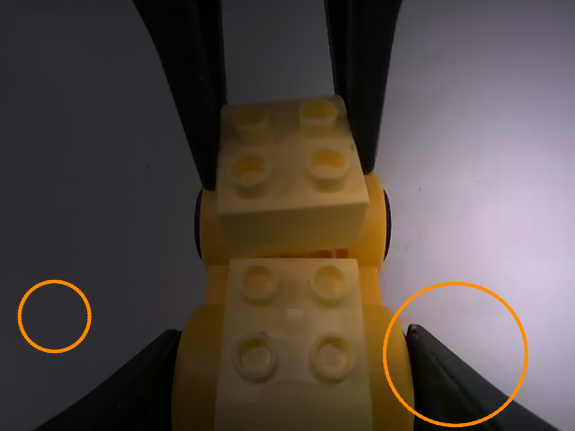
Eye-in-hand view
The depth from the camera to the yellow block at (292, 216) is 7.8 cm.
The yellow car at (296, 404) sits 6.8 cm from the camera.
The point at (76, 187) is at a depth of 15.0 cm.
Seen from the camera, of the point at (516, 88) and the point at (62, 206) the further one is the point at (516, 88).
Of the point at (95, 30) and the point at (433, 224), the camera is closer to the point at (433, 224).
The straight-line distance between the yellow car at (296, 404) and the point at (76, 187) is 13.3 cm.
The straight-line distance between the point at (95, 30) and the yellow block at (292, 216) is 21.3 cm.
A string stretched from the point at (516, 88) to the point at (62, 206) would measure 22.2 cm.
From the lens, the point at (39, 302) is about 12.3 cm away.
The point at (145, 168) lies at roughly 15.5 cm from the camera.
